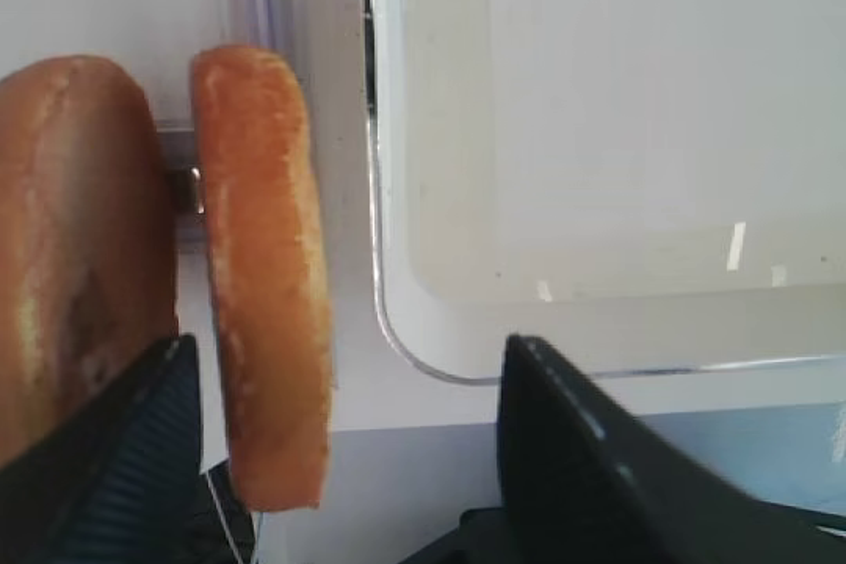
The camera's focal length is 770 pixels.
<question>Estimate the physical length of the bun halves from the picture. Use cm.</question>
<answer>roughly 8.2 cm</answer>
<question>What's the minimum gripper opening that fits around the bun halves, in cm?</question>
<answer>roughly 1.8 cm</answer>
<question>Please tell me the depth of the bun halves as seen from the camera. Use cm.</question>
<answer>roughly 11.6 cm</answer>
